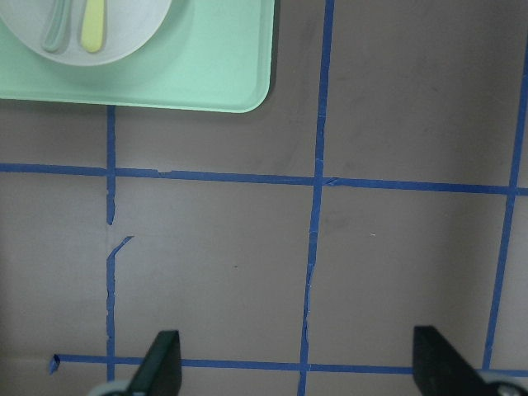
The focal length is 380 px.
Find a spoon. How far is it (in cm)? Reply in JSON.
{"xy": [92, 33], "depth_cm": 42.0}
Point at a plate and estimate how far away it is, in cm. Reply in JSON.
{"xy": [133, 20], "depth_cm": 42.2}
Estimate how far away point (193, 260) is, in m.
0.46
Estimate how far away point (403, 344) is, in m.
0.48
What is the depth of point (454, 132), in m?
0.45
